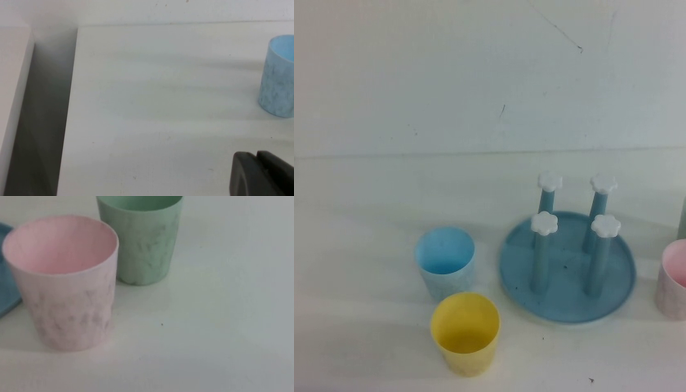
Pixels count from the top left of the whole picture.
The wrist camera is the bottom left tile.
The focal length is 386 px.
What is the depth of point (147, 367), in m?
0.311
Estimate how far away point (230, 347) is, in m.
0.333
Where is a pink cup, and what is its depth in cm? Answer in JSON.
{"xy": [65, 279], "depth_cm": 25.0}
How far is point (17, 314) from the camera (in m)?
0.341
